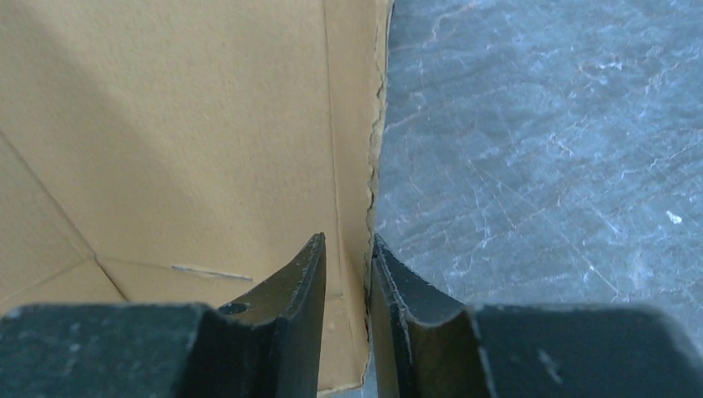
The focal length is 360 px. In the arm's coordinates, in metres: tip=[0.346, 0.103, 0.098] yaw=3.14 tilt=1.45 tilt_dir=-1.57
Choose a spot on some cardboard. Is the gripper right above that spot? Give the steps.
Cardboard: pixel (191, 109)
Where the gripper would land: (358, 302)
Gap right in the image ≈ -0.072 m
Gap up in the image ≈ 0.063 m
Image right, in the arm's axes = (cos(yaw), sin(yaw)) = (cos(3.14), sin(3.14)) = (-1.000, 0.002)
Image up, in the arm's axes = (-sin(yaw), cos(yaw)) = (-0.002, -1.000)
Move = gap right × image right + gap up × image up = -0.072 × (-1.000, 0.002) + 0.063 × (-0.002, -1.000) = (0.072, -0.063) m
Target = tip + move = (0.346, 0.103) + (0.072, -0.063) = (0.418, 0.040) m
Distance to move = √(0.072² + (-0.063)²) = 0.096 m
Lined up (within 0.02 m)? 0.096 ≥ 0.02, so no
